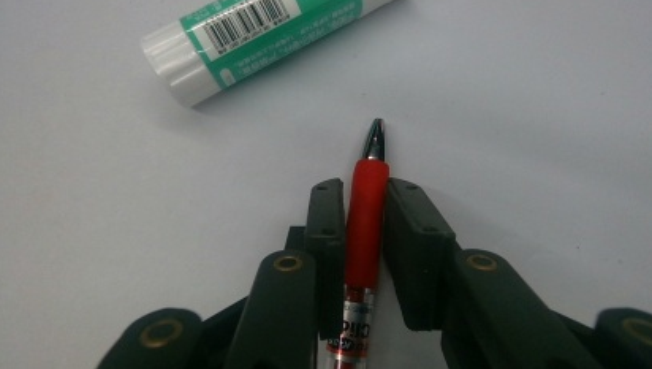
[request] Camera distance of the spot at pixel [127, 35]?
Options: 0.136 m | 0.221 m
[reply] 0.136 m
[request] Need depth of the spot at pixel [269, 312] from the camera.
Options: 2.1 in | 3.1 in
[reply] 2.1 in
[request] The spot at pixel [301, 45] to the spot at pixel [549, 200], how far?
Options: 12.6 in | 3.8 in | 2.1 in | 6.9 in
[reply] 3.8 in
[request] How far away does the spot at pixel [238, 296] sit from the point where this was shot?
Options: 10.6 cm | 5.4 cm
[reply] 10.6 cm
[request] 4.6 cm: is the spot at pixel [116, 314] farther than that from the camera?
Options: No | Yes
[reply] Yes
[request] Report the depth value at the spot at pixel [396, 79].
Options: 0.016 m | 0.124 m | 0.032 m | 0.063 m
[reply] 0.124 m
